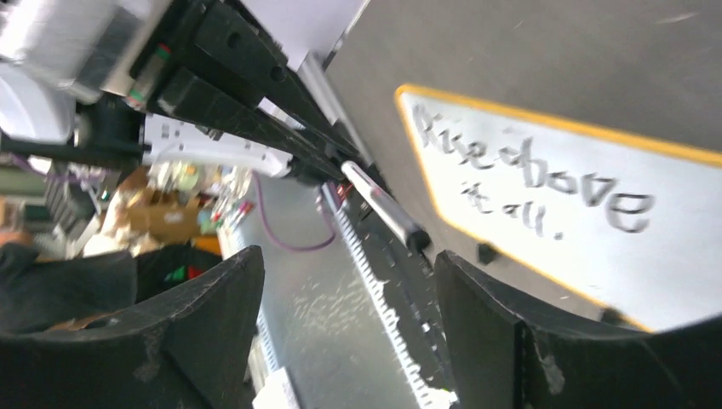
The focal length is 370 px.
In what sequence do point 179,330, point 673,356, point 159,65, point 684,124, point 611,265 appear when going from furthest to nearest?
point 684,124
point 611,265
point 159,65
point 179,330
point 673,356

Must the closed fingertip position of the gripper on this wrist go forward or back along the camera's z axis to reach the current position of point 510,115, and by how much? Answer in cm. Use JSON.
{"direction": "forward", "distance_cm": 12.4}

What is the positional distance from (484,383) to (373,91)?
0.613 m

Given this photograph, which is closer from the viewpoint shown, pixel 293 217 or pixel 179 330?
pixel 179 330

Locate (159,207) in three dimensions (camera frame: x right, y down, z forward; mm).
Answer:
(-1650, -14, 3074)

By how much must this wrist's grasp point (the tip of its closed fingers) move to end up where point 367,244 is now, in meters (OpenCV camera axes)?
(0.022, 0.042, 0.481)

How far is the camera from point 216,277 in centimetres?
10.8

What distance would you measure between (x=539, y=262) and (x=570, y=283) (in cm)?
3.5

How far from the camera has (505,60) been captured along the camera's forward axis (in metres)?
0.472

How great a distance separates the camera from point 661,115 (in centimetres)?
35.0

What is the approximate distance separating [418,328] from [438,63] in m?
0.394

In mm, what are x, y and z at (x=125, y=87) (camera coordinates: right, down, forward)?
(-106, -56, 167)

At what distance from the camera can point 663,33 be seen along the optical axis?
0.353 meters

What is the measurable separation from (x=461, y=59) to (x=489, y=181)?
0.249 meters

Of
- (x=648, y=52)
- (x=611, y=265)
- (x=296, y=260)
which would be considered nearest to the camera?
(x=611, y=265)

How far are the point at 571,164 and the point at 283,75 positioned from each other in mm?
207

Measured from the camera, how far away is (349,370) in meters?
0.643

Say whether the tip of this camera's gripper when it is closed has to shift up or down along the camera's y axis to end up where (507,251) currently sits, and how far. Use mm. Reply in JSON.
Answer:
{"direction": "down", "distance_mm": 31}

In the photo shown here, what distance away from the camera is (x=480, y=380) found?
9.8 centimetres

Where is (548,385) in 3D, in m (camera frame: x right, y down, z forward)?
(0.034, 0.031, 0.064)

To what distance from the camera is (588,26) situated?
1.317 ft

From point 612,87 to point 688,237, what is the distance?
21.8cm

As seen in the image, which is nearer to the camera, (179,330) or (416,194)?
(179,330)

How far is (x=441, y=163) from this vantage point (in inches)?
15.70

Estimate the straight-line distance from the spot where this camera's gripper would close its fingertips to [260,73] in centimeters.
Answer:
10.6

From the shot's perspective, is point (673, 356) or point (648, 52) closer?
point (673, 356)

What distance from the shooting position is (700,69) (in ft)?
1.090
